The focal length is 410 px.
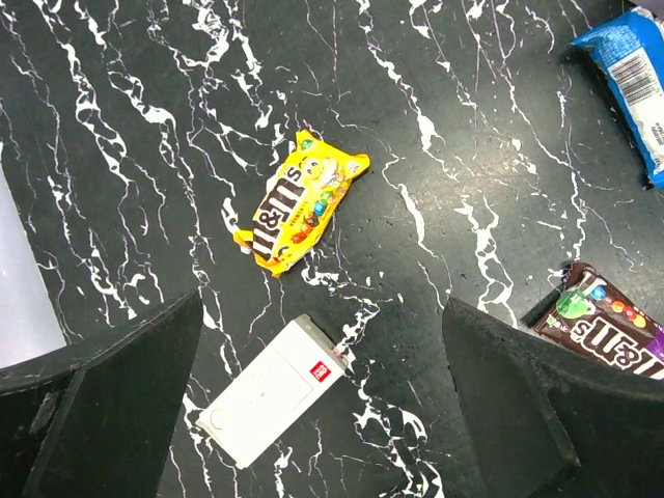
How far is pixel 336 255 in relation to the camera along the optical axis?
13.18 inches

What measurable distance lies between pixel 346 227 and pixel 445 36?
0.556 ft

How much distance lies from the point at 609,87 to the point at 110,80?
421 millimetres

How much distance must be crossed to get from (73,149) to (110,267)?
0.12 m

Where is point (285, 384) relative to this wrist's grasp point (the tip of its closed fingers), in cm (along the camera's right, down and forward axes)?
(-2.7, 8.1, 15.7)

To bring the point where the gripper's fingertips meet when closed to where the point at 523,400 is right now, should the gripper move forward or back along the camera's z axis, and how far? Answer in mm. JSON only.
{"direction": "back", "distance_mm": 62}

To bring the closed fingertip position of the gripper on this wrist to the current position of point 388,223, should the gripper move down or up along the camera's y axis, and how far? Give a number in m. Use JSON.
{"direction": "up", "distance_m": 0.041}

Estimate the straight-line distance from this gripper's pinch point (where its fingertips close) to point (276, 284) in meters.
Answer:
0.20

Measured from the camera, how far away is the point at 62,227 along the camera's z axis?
389 millimetres

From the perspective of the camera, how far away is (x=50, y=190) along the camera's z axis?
0.39 metres

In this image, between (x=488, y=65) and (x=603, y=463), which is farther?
(x=488, y=65)

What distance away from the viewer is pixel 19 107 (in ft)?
1.31

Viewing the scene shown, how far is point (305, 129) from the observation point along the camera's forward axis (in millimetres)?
340

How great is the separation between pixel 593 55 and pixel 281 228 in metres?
0.26

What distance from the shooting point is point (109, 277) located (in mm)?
378

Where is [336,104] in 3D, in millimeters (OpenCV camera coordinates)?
(10, -122, 335)

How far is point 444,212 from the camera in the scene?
31.8 centimetres

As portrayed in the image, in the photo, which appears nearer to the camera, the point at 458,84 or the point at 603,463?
the point at 603,463

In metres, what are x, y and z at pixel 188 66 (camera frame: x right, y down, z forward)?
(-0.122, -0.166, 0.363)

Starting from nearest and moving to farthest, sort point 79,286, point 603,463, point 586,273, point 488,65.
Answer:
point 603,463 < point 586,273 < point 488,65 < point 79,286

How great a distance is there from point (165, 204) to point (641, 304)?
15.29 inches

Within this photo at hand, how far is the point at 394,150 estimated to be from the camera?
1.068 ft

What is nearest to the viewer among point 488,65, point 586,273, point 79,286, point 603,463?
point 603,463

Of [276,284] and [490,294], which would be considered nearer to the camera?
[490,294]

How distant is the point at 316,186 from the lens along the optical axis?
12.31 inches

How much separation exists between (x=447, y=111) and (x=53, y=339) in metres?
0.41

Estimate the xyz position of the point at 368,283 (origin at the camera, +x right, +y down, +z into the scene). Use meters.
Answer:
(0.036, 0.026, 0.329)
